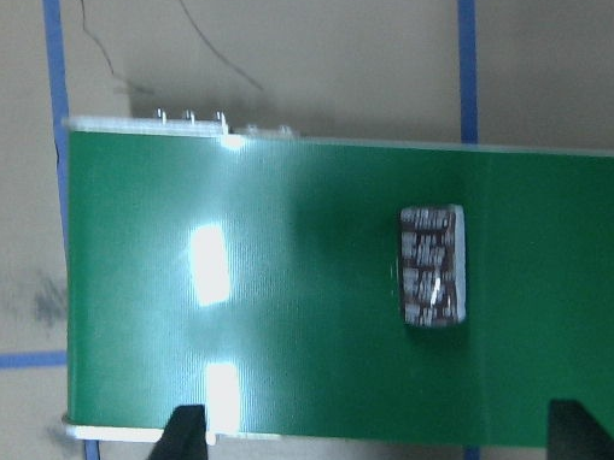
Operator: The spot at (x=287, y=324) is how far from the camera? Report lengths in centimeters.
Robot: 27.8
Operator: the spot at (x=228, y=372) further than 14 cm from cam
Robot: Yep.
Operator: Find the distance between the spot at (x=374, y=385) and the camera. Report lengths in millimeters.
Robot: 279
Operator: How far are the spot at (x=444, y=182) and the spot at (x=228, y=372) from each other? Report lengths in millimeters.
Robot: 142
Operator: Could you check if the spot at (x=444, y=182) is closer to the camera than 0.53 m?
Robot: Yep.
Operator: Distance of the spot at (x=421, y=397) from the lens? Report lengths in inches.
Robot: 11.0
